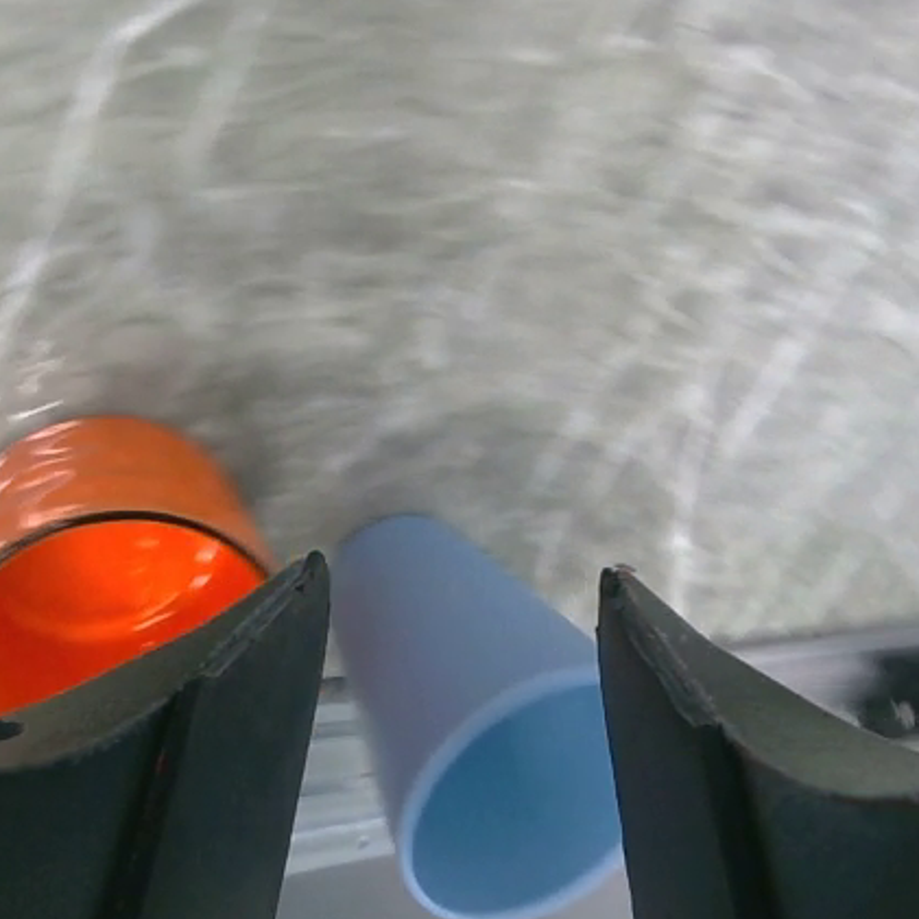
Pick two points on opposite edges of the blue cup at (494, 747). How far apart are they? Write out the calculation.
True size ≈ 14.0 cm
Opposite edges: (431, 520), (541, 913)
Apparent size = √((541 - 431)² + (913 - 520)²) = 408 px
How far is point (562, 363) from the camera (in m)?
0.336
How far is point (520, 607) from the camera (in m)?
0.261
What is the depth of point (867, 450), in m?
0.437
